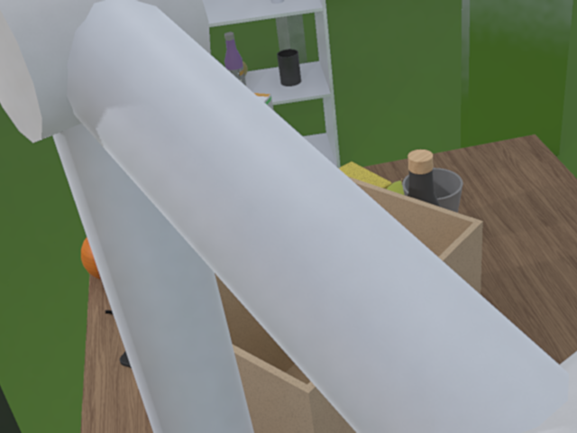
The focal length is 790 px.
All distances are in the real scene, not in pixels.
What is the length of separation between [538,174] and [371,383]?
3.703 ft

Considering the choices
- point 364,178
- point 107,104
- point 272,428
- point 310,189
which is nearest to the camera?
point 310,189

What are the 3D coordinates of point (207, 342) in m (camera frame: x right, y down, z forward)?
(-0.051, 0.080, 0.506)

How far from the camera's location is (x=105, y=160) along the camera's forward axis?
0.427 m

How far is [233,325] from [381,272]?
0.629 metres

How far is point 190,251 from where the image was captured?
0.476 m

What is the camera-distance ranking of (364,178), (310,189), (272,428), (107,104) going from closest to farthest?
(310,189), (107,104), (272,428), (364,178)

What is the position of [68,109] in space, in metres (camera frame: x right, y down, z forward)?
(-0.108, -0.053, 0.393)

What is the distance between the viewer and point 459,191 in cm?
113.4

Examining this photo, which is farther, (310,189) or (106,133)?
(106,133)

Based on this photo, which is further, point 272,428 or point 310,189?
point 272,428

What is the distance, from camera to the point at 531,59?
8.424 feet

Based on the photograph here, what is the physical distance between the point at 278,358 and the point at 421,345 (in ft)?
2.406

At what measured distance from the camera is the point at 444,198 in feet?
3.681

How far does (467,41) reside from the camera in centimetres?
251.3

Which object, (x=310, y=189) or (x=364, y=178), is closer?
(x=310, y=189)

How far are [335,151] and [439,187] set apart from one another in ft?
5.394

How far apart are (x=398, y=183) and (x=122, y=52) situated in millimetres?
913

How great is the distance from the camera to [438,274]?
0.933ft

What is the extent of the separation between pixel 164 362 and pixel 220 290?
0.356 m

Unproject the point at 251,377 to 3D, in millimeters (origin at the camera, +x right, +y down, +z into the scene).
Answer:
(-34, 149, 733)

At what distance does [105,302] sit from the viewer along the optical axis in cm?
116.9

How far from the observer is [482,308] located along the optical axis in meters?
0.277
